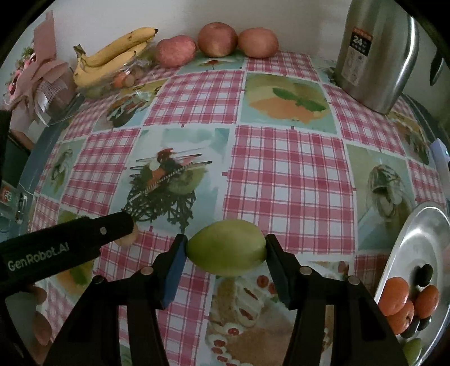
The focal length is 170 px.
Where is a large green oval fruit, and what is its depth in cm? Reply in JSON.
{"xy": [228, 248], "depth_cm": 9.3}
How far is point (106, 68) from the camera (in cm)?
20.1
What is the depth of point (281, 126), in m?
0.16
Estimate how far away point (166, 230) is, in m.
0.14
